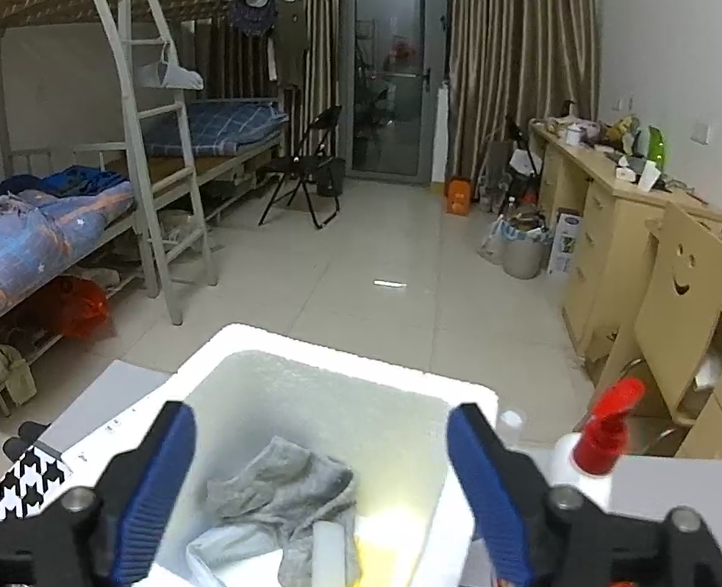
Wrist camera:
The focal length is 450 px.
Report the depth value at the point at (556, 475). (Unit: feet)

0.7 feet

Give me the range from the camera to the point at (576, 112). (Unit: feet)

9.4 feet

So how far away from us is the point at (98, 562) in this picture? (Unit: feet)

0.2 feet

Depth to the point at (559, 399), please. (Unit: feet)

5.1 feet

What is the distance between the camera and the point at (498, 152)? (Unit: feet)

9.8 feet

Work out how far the point at (504, 471) is from the camera's viewpoint. (Unit: feet)

0.3 feet

